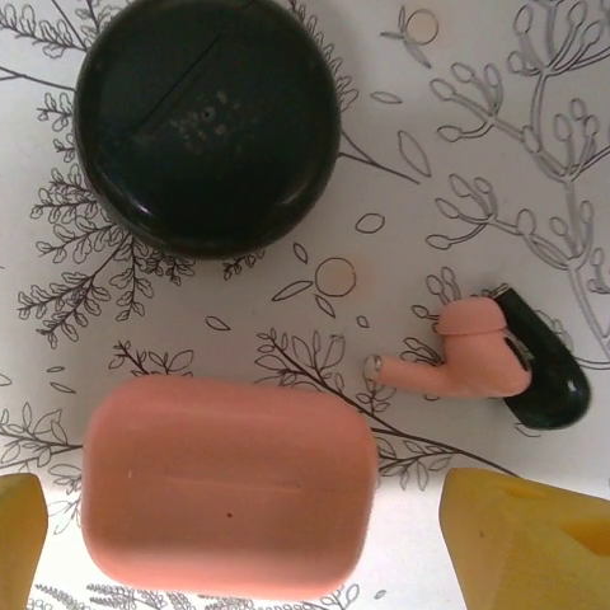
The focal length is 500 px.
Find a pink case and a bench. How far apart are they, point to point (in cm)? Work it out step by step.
Pink case: pixel (226, 470), depth ≈ 9.0 cm
Bench: pixel (540, 153), depth ≈ 10.7 cm
Difference in the image plane ≈ 9.3 cm
Depth difference = 10.7 - 9.0 = 1.7 cm
Distance = sqrt(difference in the image plane^2 + depth difference^2) = sqrt(9.3^2 + 1.7^2) = 9.5 cm
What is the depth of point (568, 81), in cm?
10.5
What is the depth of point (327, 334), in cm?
11.1
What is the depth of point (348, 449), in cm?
9.1
